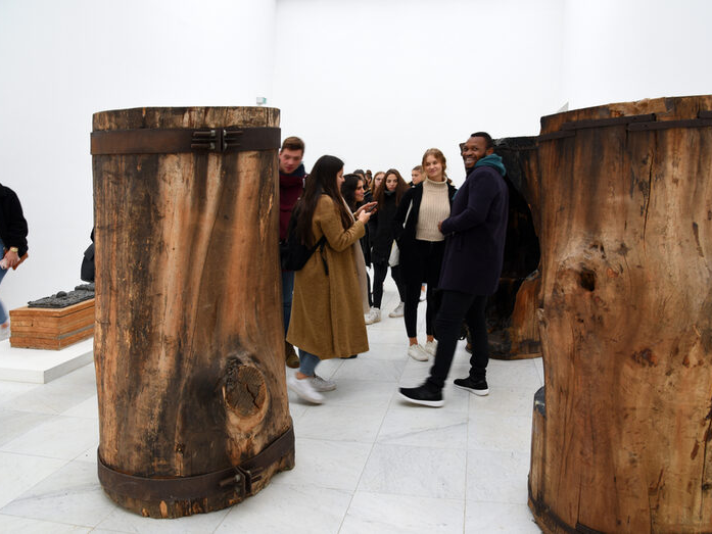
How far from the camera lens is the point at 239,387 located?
2.49 meters

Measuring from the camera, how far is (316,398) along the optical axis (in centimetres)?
373

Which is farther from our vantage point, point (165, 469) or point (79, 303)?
point (79, 303)

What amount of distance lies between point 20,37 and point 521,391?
5.38 metres

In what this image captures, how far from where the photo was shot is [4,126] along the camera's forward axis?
5743mm

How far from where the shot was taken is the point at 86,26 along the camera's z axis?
629 cm

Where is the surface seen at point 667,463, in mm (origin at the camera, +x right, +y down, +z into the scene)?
(955, 601, 1867)

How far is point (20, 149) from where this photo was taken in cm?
591

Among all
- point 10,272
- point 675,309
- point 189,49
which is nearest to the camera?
point 675,309

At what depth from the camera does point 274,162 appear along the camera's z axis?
2.65 metres

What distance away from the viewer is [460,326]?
354 cm

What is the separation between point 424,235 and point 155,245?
2.42 meters

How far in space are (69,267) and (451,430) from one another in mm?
4925

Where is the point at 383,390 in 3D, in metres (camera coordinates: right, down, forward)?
(0.18, 0.80, 3.98)

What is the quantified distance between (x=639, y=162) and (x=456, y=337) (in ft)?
6.16

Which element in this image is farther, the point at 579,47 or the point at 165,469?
the point at 579,47

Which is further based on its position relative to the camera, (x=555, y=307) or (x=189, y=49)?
(x=189, y=49)

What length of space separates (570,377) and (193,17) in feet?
26.3

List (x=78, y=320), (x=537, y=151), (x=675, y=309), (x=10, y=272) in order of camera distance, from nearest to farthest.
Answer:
(x=675, y=309) → (x=537, y=151) → (x=78, y=320) → (x=10, y=272)

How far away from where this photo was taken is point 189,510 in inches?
95.6

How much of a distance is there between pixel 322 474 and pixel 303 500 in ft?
0.83

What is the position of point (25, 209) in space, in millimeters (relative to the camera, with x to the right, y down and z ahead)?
(-3220, -557, 6090)

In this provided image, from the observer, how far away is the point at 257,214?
2.53m
